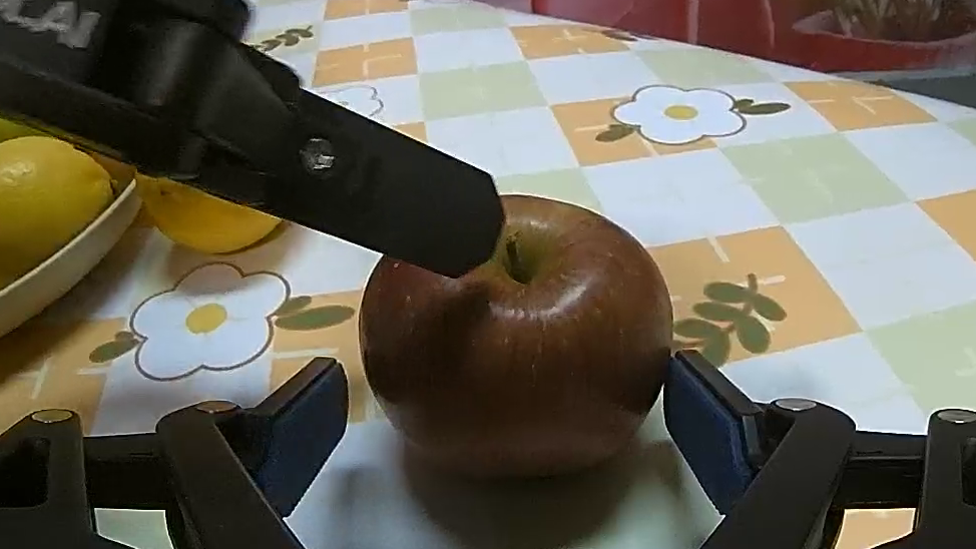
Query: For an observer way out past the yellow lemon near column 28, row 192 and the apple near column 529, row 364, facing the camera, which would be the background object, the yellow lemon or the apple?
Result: The apple.
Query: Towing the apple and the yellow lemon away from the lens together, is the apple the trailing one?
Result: Yes.
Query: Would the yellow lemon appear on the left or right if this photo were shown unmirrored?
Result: Left.
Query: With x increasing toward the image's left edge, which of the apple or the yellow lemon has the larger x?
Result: The yellow lemon.
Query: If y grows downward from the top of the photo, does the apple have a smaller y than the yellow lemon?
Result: No.
